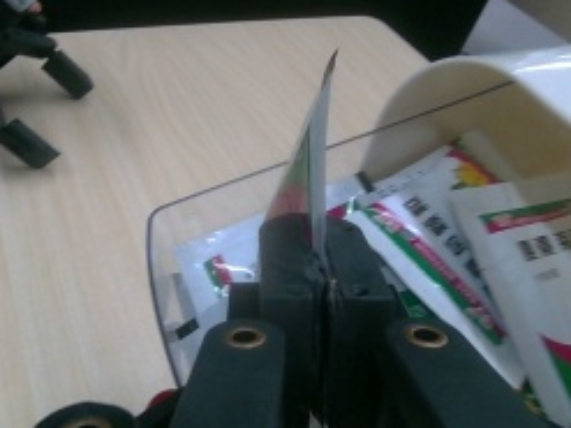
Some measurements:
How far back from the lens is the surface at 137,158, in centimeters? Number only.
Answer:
39.1
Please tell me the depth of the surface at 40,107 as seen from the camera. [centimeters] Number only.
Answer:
40.8
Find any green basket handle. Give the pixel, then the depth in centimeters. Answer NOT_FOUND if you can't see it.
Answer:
NOT_FOUND
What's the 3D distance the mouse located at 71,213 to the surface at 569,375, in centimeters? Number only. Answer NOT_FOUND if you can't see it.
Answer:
NOT_FOUND
